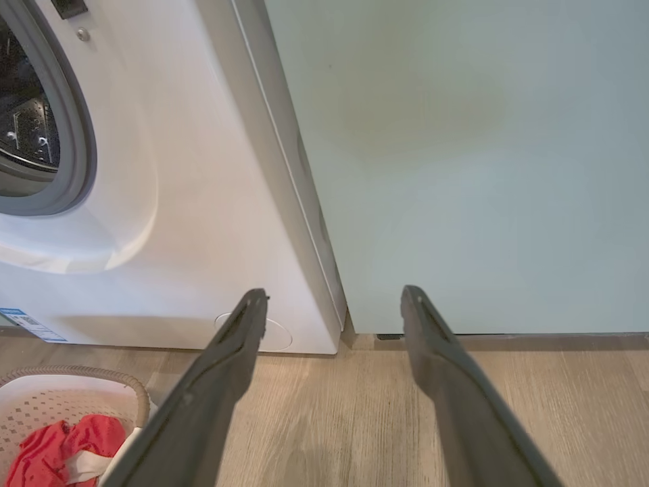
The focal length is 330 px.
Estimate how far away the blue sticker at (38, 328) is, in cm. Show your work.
Physical size ≈ 12.4 cm
Edge pixels: (1, 307), (63, 343)
Size in the image = sqrt((63 - 1)^2 + (343 - 307)^2) = 72 px
Distance = focal length * physical size / size in the image = 330 * 12.4 / 72 = 56.8 cm
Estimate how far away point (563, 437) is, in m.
0.386
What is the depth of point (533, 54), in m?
0.188
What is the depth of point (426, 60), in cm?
19.7
